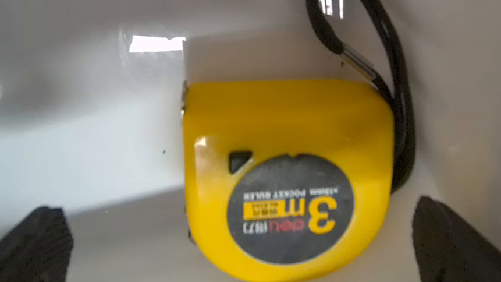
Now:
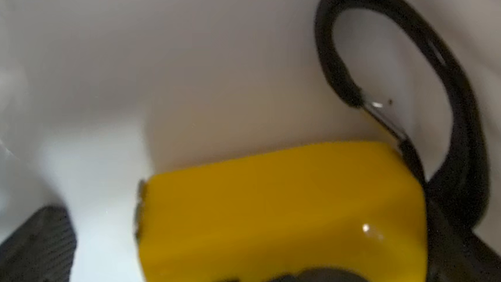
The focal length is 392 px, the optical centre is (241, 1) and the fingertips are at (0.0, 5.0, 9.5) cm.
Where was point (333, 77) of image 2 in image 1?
[318, 29]
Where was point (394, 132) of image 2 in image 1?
[368, 72]
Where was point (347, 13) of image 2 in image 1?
out of view
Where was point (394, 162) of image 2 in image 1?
[368, 91]
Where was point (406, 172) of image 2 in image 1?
[378, 96]
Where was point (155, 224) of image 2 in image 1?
[195, 104]
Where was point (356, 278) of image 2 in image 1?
[338, 172]
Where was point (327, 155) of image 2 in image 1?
[317, 85]
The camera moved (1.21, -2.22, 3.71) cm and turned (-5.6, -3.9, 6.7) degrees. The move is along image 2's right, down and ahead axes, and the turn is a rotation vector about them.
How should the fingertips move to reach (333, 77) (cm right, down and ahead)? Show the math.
In image 1: (318, 29)
Lens distortion: small
Corrected for the turn = (318, 29) rotated by (5.6, 3.9, -6.7) degrees = (347, -20)
Shift in y = -20 - 77 = -97 px
Pixels from centre = -20 - 1 = -21 px
Depth = (focal length · move down - pixels from centre · move ahead) / shift = (392 · (-2.22) - (-21) · 3.71) / (-97) = (-870.24 - (-77.91)) / (-97) = -792.33 / (-97) = 8.2 cm
Right of the camera = (x - centre x) · depth / focal length = (333 - 241) · 8.2 / 392 = 1.9 cm
Down from the camera = (y - centre y) · depth / focal length = (77 - 1) · 8.2 / 392 = 1.6 cm
From the fingertips = (right, down, depth) - fingertips = (1.9, 1.6, 8.2) - (0.0, 5.0, 9.5) = (1.9, -3.4, -1.3) cm
Is that point where the fingertips would close? no
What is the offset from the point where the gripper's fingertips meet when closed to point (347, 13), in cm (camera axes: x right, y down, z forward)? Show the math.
In image 1: out of view, so can't triangulate
Depth ≈ 8.2 cm
Right of the camera = (x - centre x) · depth / focal length = (347 - 241) · 8.2 / 392 = 2.2 cm
Down from the camera = (y - centre y) · depth / focal length = (13 - 1) · 8.2 / 392 = 0.3 cm
From the fingertips = (right, down, depth) - fingertips = (2.2, 0.3, 8.2) - (0.0, 5.0, 9.5) = (2.2, -4.7, -1.3) cm
Is that point where the fingertips would close? no
